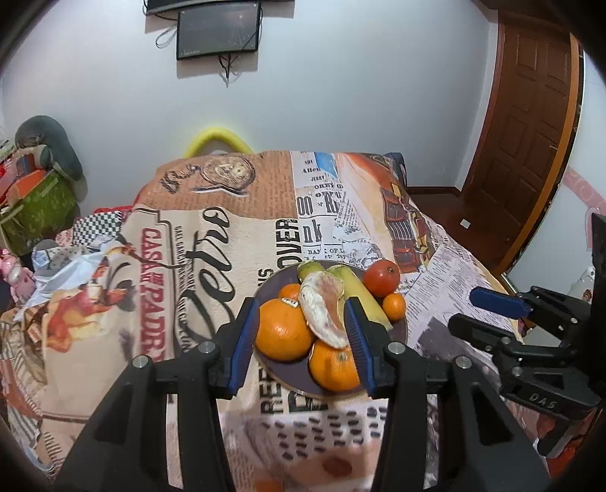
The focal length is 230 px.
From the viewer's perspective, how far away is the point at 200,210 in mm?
397

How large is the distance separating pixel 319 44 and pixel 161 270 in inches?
50.23

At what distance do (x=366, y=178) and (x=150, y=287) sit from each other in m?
0.488

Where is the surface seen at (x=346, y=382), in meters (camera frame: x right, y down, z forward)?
(0.040, 0.129, 0.186)

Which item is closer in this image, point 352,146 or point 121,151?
point 121,151

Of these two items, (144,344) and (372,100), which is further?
(372,100)

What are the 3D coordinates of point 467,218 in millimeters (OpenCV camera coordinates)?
(1408, -214, 1635)

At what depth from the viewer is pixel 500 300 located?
13.4 centimetres

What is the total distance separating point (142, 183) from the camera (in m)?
1.099

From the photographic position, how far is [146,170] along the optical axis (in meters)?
1.061

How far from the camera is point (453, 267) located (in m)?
0.362

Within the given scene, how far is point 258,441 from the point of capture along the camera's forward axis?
16.1cm

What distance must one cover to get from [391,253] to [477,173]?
197.6cm

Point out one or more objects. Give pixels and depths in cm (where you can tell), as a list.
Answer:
- small mandarin (394,305): 25.9 cm
- wooden door (530,114)
- peeled pomelo wedge (324,307): 21.1 cm
- red tomato (381,277): 27.3 cm
- dark round plate (271,290): 29.2 cm

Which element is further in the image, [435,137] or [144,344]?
[435,137]

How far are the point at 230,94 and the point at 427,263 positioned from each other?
3.810 ft

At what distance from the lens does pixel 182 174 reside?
44.0 cm

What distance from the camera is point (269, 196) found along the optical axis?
480 mm
